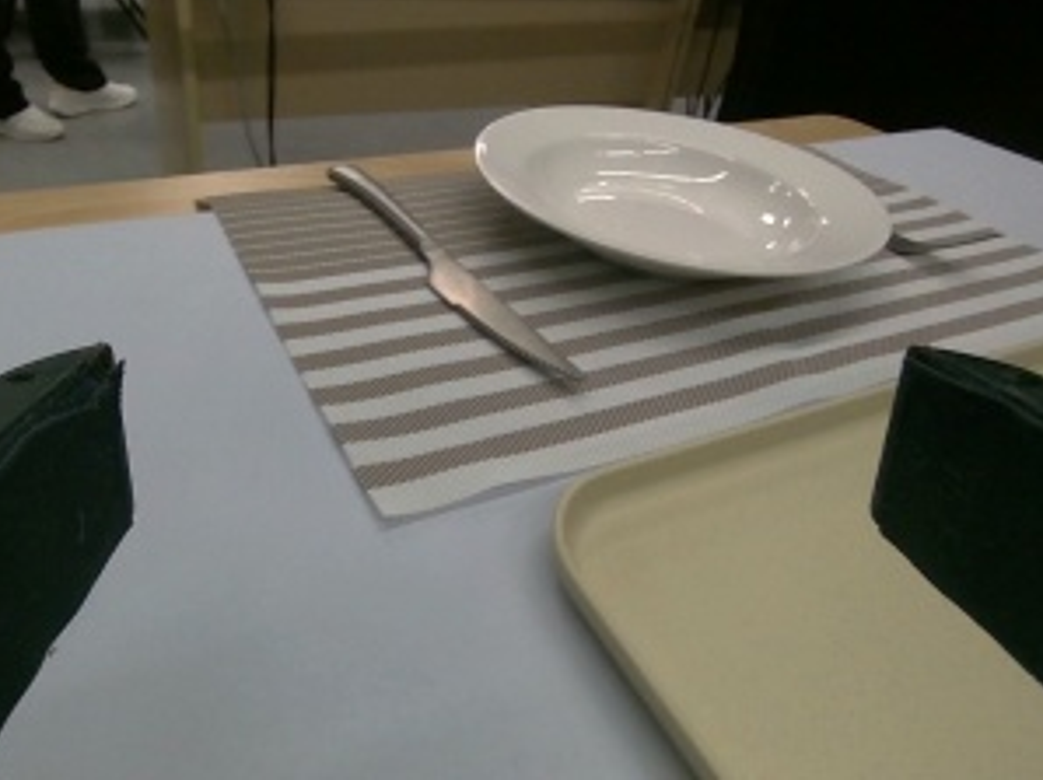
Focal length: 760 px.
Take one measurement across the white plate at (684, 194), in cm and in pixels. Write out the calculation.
Physical span ≈ 20.1 cm
Opposite edges: (478, 156), (886, 237)
Span in pixels = sqrt((886 - 478)^2 + (237 - 156)^2) = 416 px
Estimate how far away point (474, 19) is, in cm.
165.7
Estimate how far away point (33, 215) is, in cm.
42.8
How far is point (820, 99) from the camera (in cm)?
139.7
